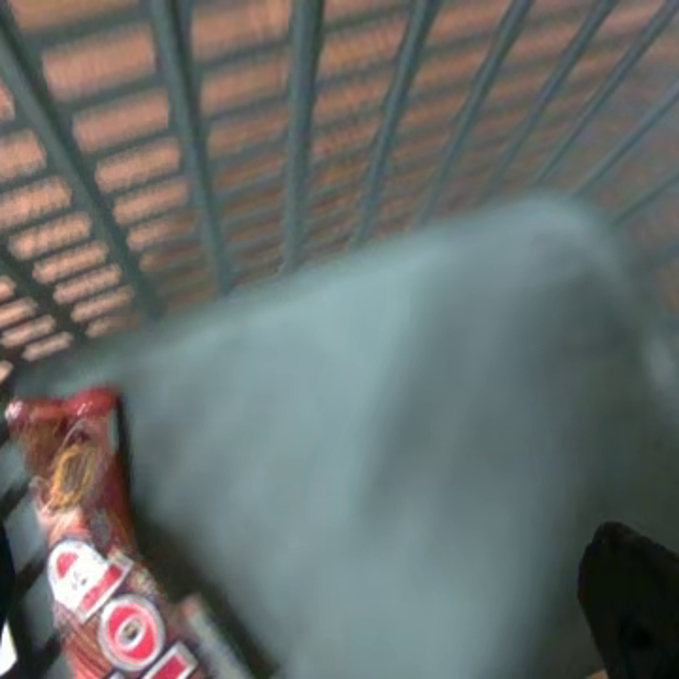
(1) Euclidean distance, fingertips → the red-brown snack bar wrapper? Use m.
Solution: About 0.204 metres.
